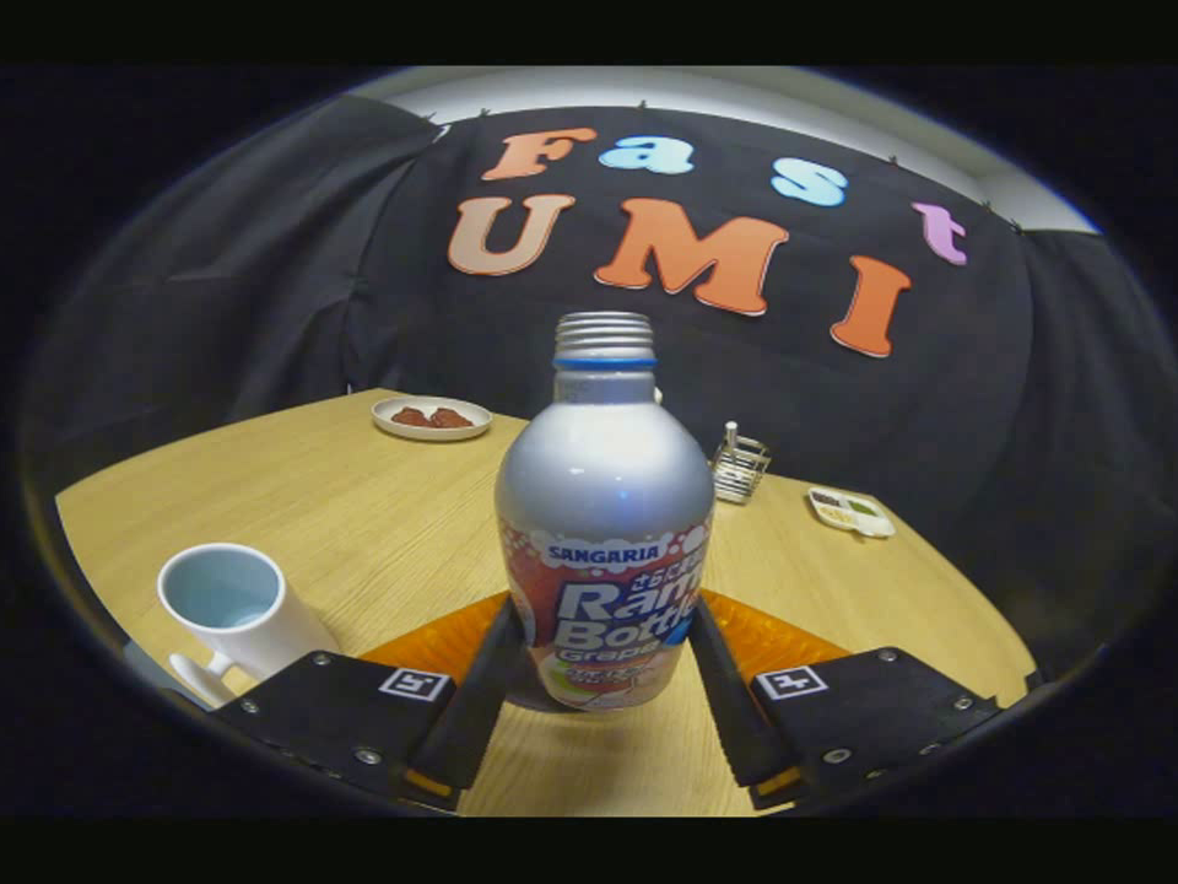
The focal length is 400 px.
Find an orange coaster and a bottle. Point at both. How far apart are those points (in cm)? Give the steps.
Orange coaster: at (781, 642), depth ≈ 9.5 cm
Bottle: at (604, 540), depth ≈ 9.5 cm
Gap across the image ≈ 6.8 cm
Depth gap = 9.5 - 9.5 = 0.0 cm
Straight-line distance = √(gap across the image² + depth gap²) = √(6.8² + 0.0²) = 6.8 cm
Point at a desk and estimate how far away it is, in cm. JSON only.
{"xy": [377, 517], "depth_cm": 33.1}
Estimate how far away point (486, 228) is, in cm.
81.7
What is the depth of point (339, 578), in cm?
23.3
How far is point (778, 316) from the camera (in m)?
0.734
